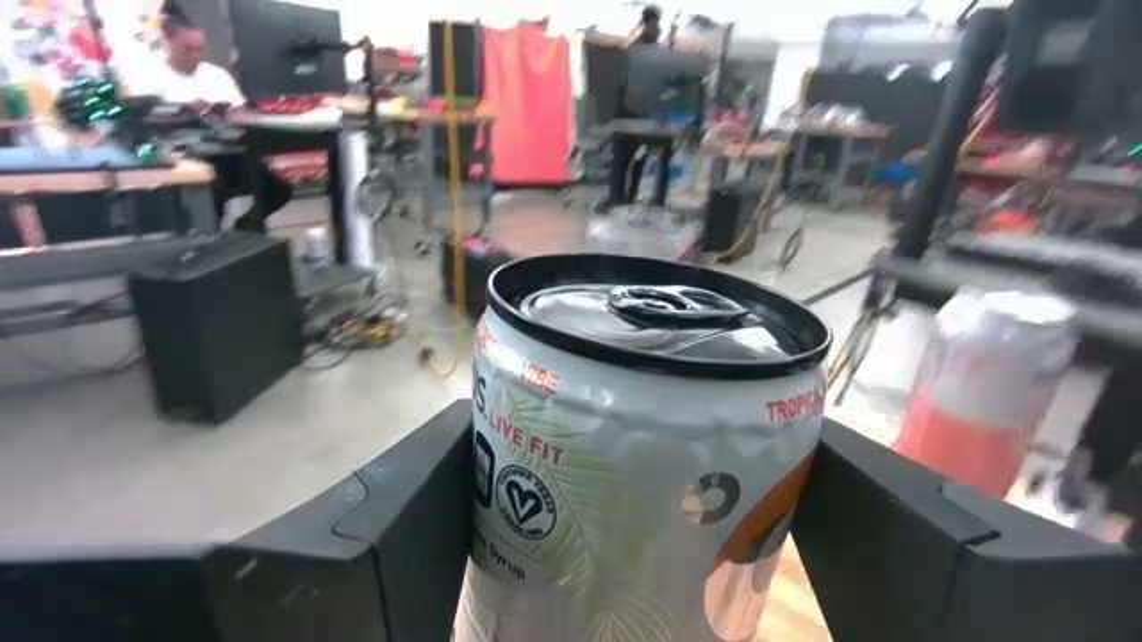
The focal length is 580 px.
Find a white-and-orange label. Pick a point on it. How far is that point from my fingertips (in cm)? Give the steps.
Where the fingertips would meet: at (629, 427), depth: about 11.0 cm
White-and-orange label: at (628, 480), depth: about 7.3 cm
Ahead = object depth - fingertip depth = 7.3 - 11.0 = -3.7 cm
Right of the fingertips: about -0.3 cm
Down from the fingertips: about 0.0 cm
Total distance = sqrt(ahead^2 + right^2 + down^2) = sqrt((-3.7)^2 + (-0.3)^2 + 0.0^2) = 3.7 cm
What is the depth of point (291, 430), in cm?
211.2
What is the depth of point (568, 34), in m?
5.495
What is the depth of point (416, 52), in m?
5.548
